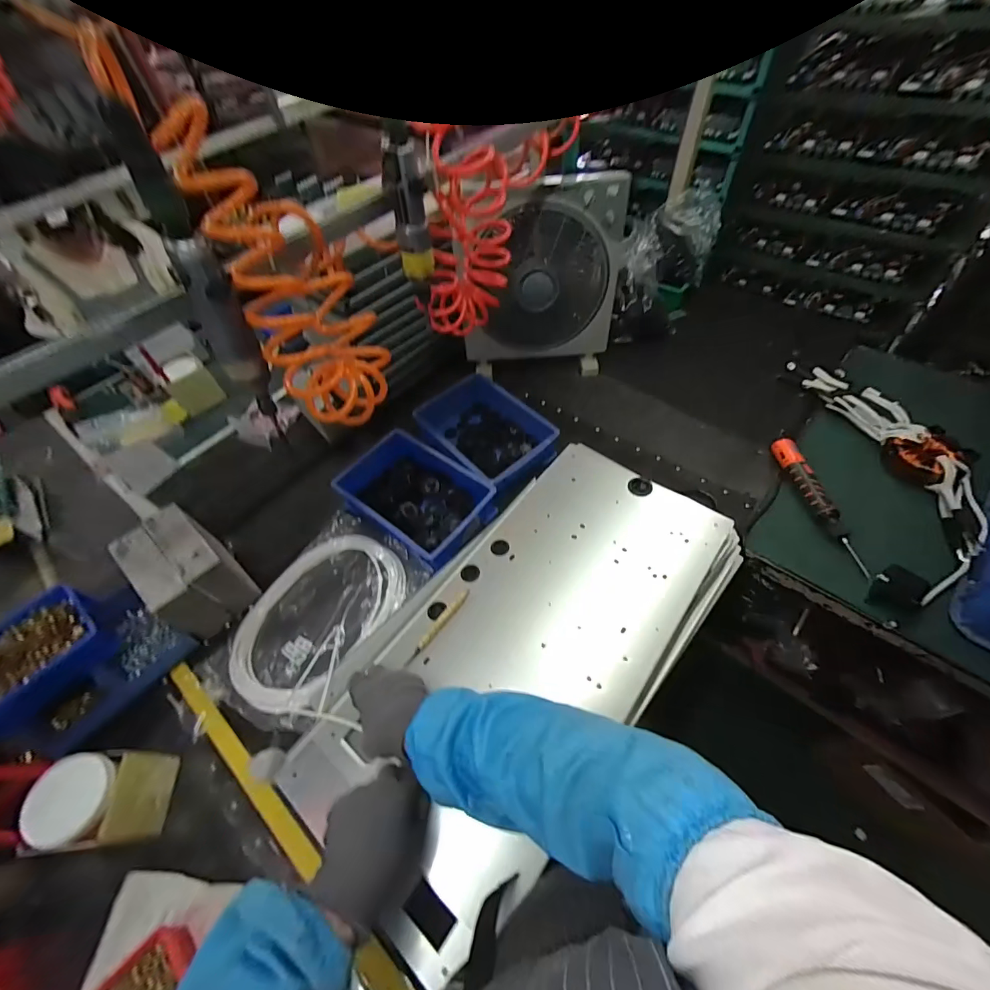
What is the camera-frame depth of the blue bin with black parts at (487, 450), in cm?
97.3
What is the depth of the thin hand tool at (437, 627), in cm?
60.0
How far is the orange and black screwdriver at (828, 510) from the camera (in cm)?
82.0
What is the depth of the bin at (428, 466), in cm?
88.4
